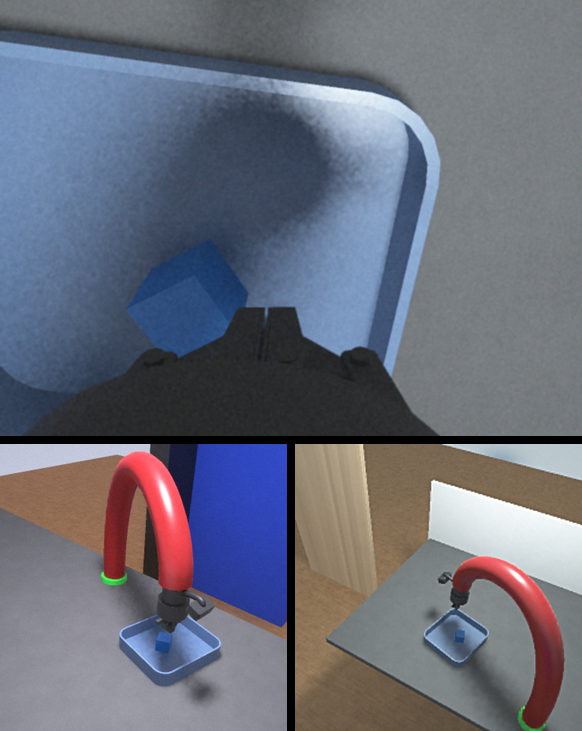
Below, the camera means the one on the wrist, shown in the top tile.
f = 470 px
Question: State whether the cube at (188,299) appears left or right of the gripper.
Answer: I'd say left.

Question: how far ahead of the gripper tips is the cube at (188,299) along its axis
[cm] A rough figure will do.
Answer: 8 cm from the fingertips.

